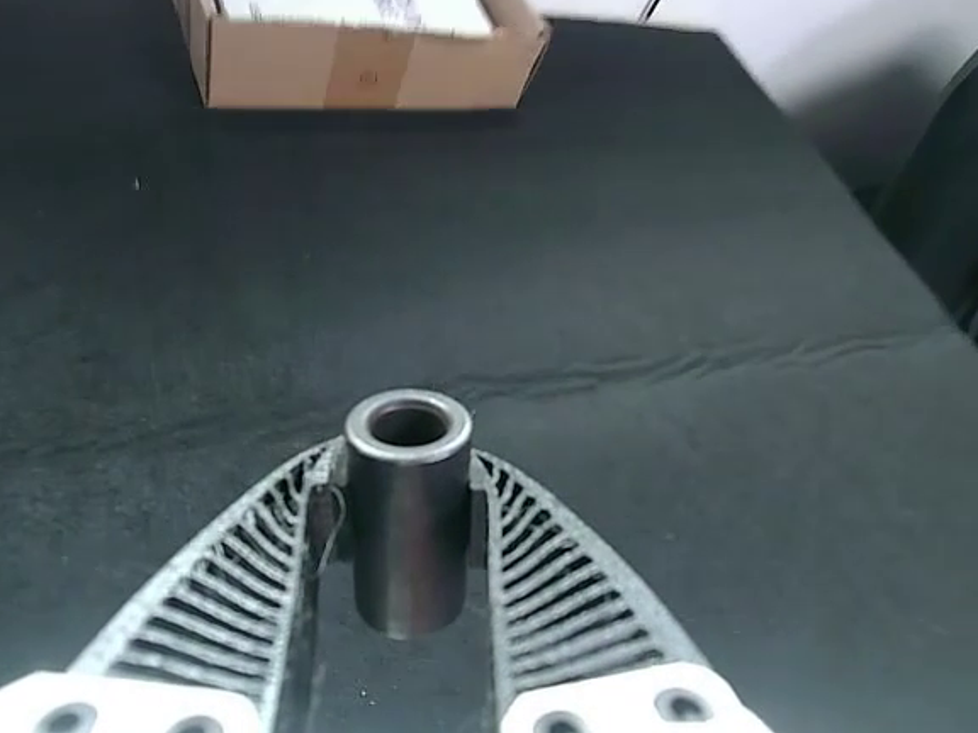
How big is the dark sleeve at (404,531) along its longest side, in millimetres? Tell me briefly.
The maximum extent of the dark sleeve at (404,531) is roughly 43 millimetres.
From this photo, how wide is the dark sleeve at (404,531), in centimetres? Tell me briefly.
The dark sleeve at (404,531) is roughly 2.0 centimetres across.
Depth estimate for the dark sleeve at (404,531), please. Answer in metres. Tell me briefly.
In camera coordinates, the dark sleeve at (404,531) has a depth of 0.122 metres.
